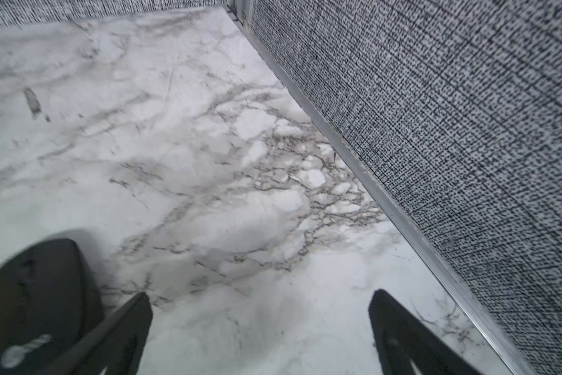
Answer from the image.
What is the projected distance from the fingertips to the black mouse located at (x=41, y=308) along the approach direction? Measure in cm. Close to 2.6 centimetres.
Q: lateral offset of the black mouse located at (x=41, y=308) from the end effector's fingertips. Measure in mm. 136 millimetres to the left or so.
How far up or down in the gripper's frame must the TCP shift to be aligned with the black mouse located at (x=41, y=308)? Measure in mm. It's 38 millimetres down.
